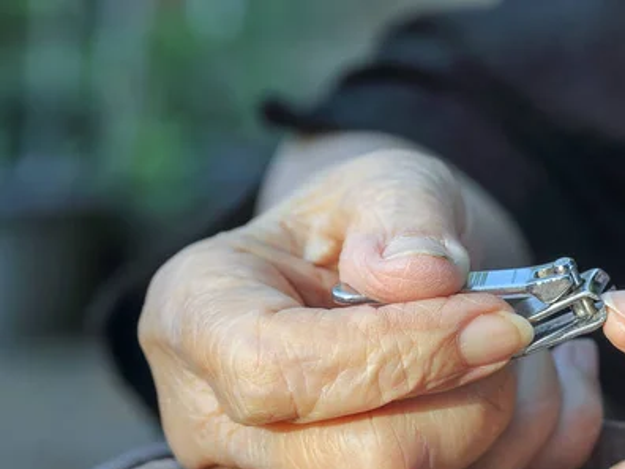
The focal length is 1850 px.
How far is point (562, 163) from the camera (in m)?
0.578
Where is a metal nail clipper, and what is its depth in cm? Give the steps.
Location: (537, 299)
Edges: (335, 286), (603, 305)
Size in the image = sqrt((603 - 335)^2 + (305 - 286)^2) = 269 px
True size: about 5.6 cm
Depth = focal length * true size / size in the image = 1850 * 5.6 / 269 = 38.5 cm
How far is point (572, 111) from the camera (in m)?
0.575
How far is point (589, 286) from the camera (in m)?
0.382
